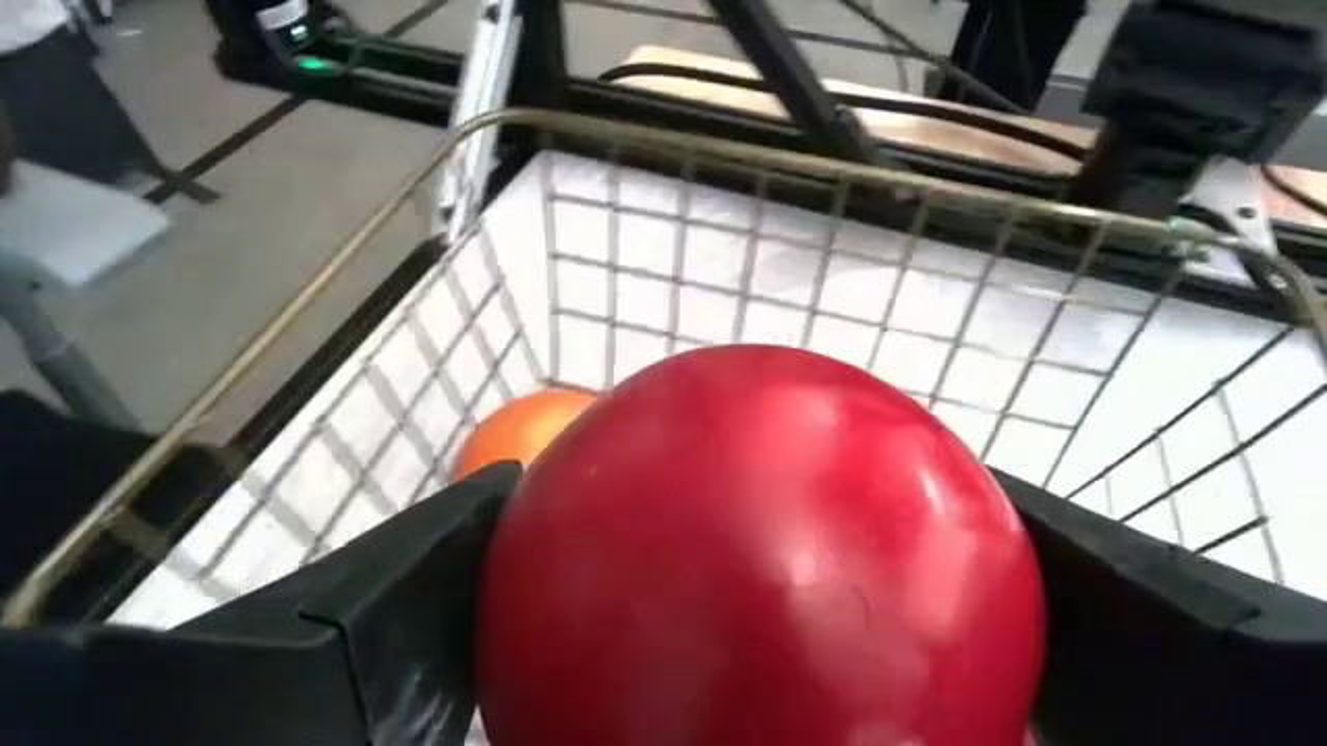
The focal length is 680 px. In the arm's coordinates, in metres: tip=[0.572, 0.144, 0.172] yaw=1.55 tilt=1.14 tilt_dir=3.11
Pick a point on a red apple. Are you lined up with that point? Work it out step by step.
Red apple: at (766, 543)
Where the gripper would land, going straight down: (736, 494)
Offset right in the image ≈ -0.002 m
Offset up in the image ≈ -0.029 m
Image right, in the arm's axes = (cos(yaw), sin(yaw)) = (cos(1.55), sin(1.55)) = (0.021, 1.000)
Image up, in the arm's axes = (-sin(yaw), cos(yaw)) = (-1.000, 0.021)
Move = offset right * image right + offset up * image up = -0.002 * (0.021, 1.000) + (-0.029) * (-1.000, 0.021) = (0.029, -0.003) m
New position = tip + move = (0.572, 0.144) + (0.029, -0.003) = (0.601, 0.141) m
Length of the move = sqrt(0.029^2 + (-0.003)^2) = 0.029 m
Lined up (within 0.02 m)? 0.029 >= 0.02, so no
